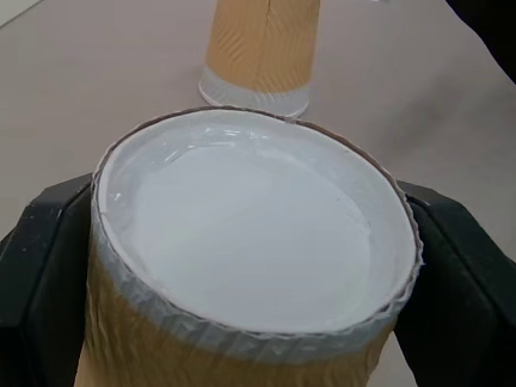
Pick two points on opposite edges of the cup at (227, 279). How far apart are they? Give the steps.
Real span ≈ 4.8 cm
Opposite edges: (89, 266), (407, 297)
Apparent span = sqrt((407 - 89)^2 + (297 - 266)^2) = 320 px
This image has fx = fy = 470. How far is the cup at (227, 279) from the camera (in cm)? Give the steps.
Distance from the camera = focal length * real span / apparent span = 470 * 4.8 / 320 = 7.0 cm
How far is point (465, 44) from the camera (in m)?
0.41
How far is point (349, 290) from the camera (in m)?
0.07
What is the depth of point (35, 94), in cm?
28.1
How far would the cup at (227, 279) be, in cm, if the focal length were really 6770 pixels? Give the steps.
Distance from the camera = focal length * real span / apparent span = 6770 * 4.8 / 320 = 101.5 cm
